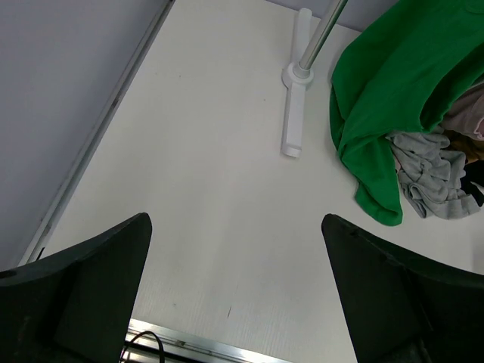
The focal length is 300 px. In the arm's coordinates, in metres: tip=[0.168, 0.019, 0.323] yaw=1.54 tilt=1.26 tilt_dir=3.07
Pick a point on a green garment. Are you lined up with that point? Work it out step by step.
Green garment: pixel (398, 77)
Where the gripper would land if it went straight down: (209, 277)
Gap right in the image ≈ 0.251 m
Gap up in the image ≈ 0.269 m
Image right, in the arm's axes = (cos(yaw), sin(yaw)) = (cos(1.54), sin(1.54)) = (0.031, 1.000)
Image up, in the arm's axes = (-sin(yaw), cos(yaw)) = (-1.000, 0.031)
Move = gap right × image right + gap up × image up = 0.251 × (0.031, 1.000) + 0.269 × (-1.000, 0.031) = (-0.261, 0.259) m
New position = tip + move = (0.168, 0.019) + (-0.261, 0.259) = (-0.093, 0.278) m
Length of the move = √((-0.261)² + 0.259²) = 0.368 m
Lined up (within 0.02 m)? 0.368 ≥ 0.02, so no
